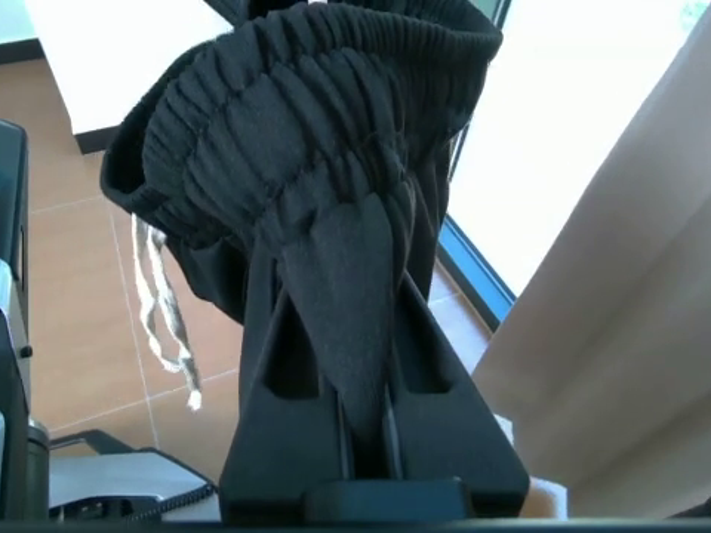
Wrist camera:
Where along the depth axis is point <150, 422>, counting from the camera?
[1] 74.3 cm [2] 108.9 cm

2

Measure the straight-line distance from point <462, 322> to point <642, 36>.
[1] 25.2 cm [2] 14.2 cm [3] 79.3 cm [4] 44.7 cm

3

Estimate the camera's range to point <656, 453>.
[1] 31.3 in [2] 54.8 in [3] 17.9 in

1

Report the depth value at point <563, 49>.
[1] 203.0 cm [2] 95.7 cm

2

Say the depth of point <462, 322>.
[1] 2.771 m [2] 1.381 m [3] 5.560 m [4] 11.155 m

2

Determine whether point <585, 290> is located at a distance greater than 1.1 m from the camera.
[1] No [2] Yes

1

